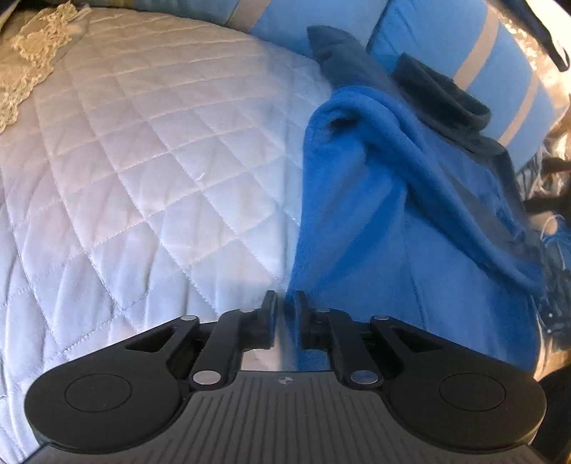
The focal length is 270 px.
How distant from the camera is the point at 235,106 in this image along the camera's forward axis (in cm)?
21.1

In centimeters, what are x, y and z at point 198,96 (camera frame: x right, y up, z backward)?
(-7.6, 12.7, -19.8)

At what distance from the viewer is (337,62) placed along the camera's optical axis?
0.271 m

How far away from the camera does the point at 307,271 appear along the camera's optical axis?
0.150 meters

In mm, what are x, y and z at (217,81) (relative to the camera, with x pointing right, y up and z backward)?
(-66, 153, -217)

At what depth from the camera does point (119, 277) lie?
0.119 meters

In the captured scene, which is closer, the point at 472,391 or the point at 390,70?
the point at 472,391

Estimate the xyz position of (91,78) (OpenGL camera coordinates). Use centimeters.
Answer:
(-17.6, 14.8, -15.7)

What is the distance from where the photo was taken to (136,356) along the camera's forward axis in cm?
6.2

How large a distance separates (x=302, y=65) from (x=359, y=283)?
11.54 inches

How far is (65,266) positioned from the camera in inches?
4.18

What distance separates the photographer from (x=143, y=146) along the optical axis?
6.15 inches

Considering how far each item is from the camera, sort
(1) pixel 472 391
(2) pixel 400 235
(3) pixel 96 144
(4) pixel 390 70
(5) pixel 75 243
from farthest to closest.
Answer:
1. (4) pixel 390 70
2. (2) pixel 400 235
3. (3) pixel 96 144
4. (5) pixel 75 243
5. (1) pixel 472 391

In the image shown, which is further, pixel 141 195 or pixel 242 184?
pixel 242 184

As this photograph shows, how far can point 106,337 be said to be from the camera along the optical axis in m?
0.104

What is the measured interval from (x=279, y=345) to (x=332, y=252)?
0.065 m

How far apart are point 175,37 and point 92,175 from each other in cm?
22.3

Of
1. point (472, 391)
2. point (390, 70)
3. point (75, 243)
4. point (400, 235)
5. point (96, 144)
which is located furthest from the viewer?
point (390, 70)

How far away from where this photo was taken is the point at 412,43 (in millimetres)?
337

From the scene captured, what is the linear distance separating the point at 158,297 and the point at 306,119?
208 mm

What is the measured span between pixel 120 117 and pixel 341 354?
0.209 meters

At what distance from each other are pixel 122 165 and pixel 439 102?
0.466m

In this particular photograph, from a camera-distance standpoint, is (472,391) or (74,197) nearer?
(472,391)
